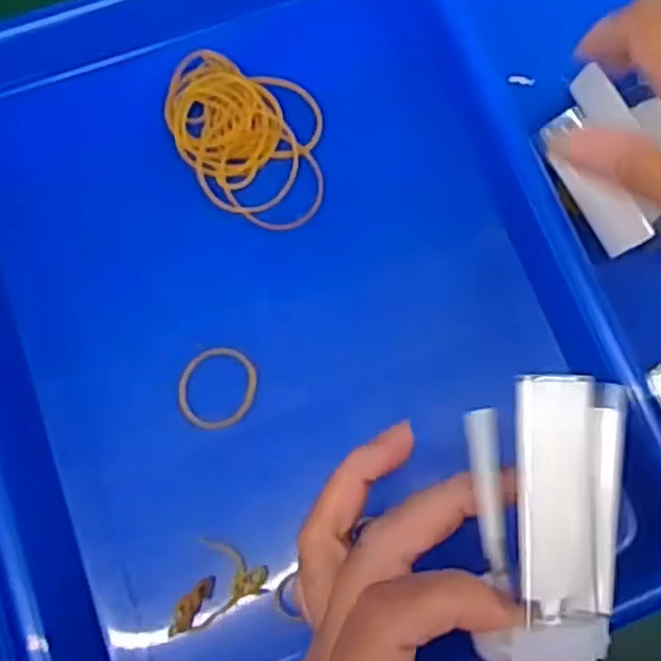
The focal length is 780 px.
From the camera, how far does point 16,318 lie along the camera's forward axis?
0.352 meters

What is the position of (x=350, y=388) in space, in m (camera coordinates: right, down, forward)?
(0.010, 0.024, 0.340)

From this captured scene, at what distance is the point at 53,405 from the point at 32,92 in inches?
5.52

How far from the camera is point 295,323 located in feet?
1.139

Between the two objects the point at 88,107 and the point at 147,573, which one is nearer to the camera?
the point at 147,573

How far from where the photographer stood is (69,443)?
34.6cm

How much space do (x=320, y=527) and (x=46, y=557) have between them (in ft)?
0.434

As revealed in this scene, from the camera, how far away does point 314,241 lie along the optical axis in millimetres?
355

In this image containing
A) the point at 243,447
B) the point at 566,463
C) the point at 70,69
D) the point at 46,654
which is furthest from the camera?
the point at 70,69

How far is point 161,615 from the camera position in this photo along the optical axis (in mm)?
324

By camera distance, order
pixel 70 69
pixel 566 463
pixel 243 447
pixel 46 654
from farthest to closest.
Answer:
pixel 70 69 > pixel 243 447 > pixel 46 654 > pixel 566 463

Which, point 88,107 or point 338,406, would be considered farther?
point 88,107

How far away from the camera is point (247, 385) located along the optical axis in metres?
0.344

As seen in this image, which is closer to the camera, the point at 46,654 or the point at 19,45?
the point at 46,654

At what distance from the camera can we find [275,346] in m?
0.346

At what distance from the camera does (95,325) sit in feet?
1.159

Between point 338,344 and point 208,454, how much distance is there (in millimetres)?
70

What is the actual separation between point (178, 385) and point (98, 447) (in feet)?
0.130

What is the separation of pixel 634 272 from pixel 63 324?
0.245 meters

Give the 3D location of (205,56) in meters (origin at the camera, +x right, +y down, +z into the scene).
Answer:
(-0.056, -0.128, 0.369)

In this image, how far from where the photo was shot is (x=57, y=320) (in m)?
0.353

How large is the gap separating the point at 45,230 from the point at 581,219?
231mm

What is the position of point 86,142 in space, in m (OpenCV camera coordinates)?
(-0.107, -0.086, 0.370)
